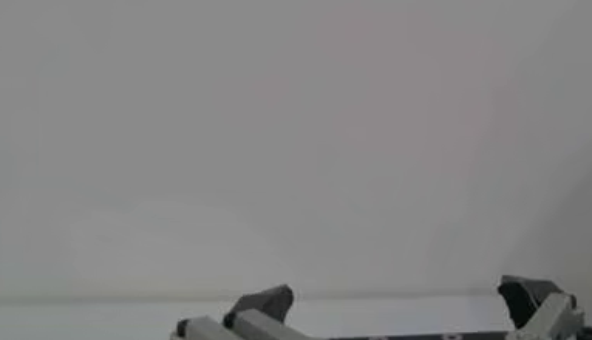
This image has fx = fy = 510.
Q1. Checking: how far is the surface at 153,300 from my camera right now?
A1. 594mm

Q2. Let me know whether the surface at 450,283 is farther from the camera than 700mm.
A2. no

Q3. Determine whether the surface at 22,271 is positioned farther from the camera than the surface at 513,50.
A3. yes

